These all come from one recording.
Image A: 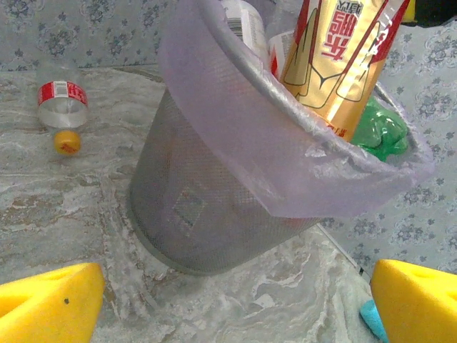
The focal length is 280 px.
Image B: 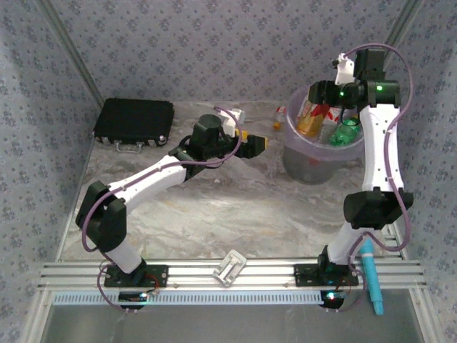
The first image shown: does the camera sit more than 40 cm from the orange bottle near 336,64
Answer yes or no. no
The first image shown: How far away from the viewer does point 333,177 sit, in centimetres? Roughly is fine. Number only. 18
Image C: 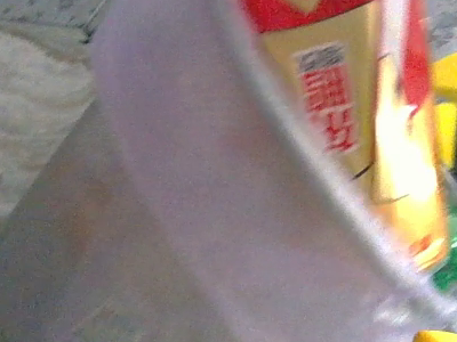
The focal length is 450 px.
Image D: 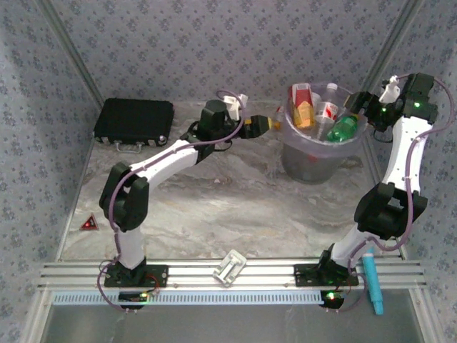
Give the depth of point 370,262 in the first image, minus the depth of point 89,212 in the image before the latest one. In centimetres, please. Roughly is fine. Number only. 39
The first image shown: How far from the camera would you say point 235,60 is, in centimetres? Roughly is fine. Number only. 18
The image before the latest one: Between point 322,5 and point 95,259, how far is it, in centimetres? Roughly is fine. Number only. 18
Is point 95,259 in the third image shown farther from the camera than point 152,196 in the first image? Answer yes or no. no
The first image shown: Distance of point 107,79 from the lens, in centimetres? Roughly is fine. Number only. 52
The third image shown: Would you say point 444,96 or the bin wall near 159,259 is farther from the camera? point 444,96
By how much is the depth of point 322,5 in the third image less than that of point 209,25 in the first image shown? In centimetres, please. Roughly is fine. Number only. 4
